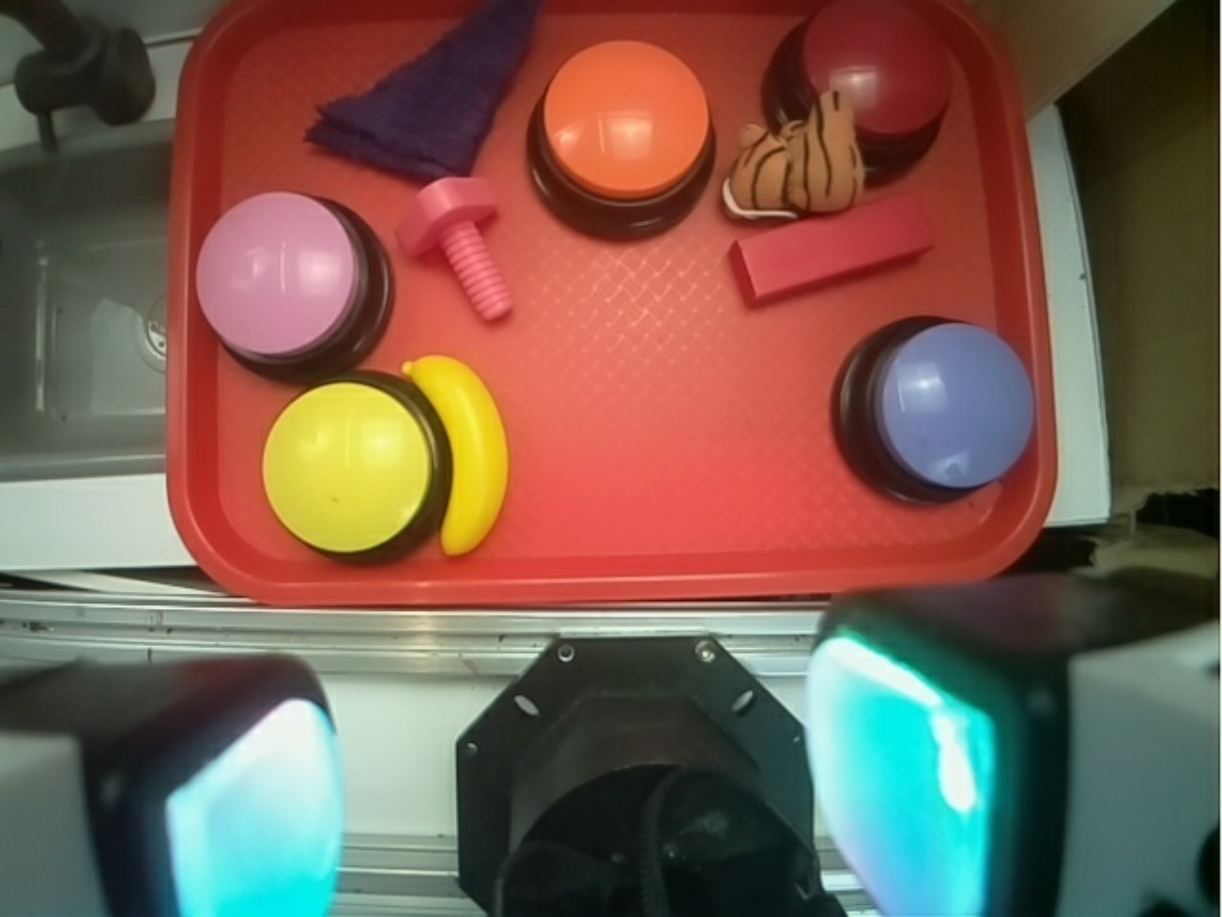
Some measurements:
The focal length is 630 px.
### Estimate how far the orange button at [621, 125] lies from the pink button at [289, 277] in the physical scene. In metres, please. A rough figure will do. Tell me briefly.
It comes to 0.15 metres.

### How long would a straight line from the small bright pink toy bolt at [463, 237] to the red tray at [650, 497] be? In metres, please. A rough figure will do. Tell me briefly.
Approximately 0.14 metres.

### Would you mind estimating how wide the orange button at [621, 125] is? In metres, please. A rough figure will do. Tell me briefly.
Probably around 0.07 metres.

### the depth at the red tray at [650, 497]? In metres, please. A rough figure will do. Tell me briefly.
Close to 0.29 metres.

